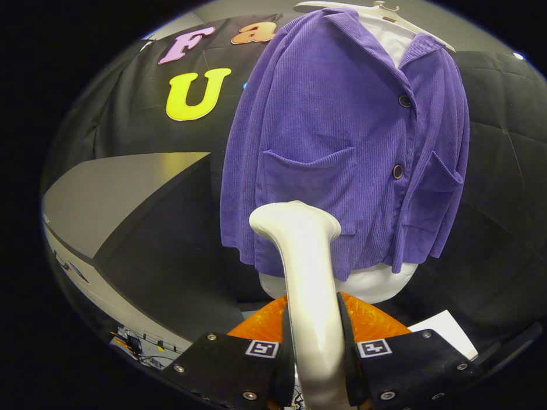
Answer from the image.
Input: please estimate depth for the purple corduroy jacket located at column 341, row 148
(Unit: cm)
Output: 24.0 centimetres
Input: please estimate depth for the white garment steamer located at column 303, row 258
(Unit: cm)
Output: 13.3 centimetres
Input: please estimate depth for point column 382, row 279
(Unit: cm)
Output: 33.1 centimetres
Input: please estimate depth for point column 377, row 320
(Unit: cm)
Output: 7.8 centimetres
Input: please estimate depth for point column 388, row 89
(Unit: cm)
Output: 18.5 centimetres
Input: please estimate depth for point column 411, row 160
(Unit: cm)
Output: 21.6 centimetres
